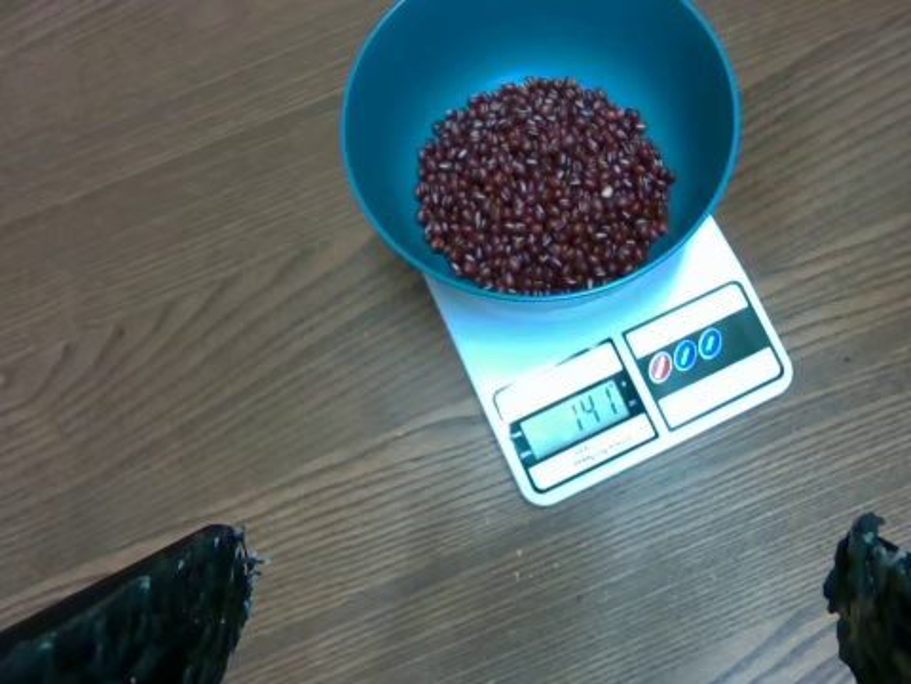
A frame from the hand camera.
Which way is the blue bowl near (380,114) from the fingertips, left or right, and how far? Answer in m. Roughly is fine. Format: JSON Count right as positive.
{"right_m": -0.08}
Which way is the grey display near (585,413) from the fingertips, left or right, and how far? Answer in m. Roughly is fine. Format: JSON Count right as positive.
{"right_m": 0.02}
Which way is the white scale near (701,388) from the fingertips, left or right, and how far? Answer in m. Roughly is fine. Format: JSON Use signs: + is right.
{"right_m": 0.08}
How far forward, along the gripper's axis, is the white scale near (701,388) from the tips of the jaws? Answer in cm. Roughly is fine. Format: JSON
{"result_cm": 20}
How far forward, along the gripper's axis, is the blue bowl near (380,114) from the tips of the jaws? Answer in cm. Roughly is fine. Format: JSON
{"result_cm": 23}
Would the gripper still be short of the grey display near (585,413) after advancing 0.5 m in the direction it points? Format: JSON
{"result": false}
